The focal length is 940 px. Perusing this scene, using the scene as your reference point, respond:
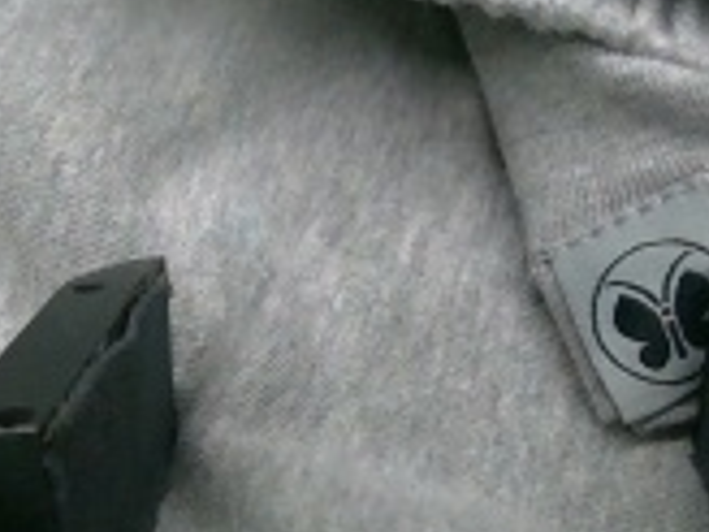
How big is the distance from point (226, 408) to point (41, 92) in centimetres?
4.0

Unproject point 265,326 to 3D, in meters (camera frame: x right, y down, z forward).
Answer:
(-0.009, 0.006, 0.093)

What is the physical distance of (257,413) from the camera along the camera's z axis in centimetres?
9.0

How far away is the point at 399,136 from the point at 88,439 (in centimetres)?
5.1

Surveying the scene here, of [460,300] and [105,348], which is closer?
[105,348]

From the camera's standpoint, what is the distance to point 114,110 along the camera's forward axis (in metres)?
0.101

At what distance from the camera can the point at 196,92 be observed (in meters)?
0.104

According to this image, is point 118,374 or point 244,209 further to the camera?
point 244,209

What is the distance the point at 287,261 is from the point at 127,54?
31 mm

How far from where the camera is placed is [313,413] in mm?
90

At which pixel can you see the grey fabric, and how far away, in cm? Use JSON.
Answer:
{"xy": [339, 408], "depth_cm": 9.1}

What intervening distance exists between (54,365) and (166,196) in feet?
0.101

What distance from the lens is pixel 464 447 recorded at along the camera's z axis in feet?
0.292

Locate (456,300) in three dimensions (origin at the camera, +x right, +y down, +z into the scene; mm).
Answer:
(10, 4, 96)

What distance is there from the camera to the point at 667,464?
3.48 inches

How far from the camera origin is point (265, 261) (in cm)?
9.6

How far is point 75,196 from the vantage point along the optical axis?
0.096 metres

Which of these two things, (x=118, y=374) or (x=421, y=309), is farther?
(x=421, y=309)
